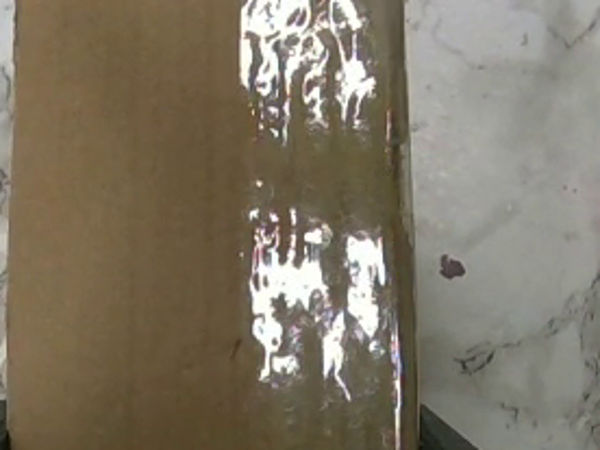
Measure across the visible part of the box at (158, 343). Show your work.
Real span ≈ 5.9 cm
Opposite edges: (9, 343), (411, 343)
Span in the image = 411 - 9 = 402 px
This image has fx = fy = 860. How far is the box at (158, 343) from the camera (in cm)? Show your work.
Depth = focal length × real span / span in the image = 860 × 5.9 / 402 = 12.6 cm
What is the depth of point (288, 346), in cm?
12.2
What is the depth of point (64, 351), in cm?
12.6
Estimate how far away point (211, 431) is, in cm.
12.1
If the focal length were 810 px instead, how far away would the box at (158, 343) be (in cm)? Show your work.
Depth = focal length × real span / span in the image = 810 × 5.9 / 402 = 11.9 cm
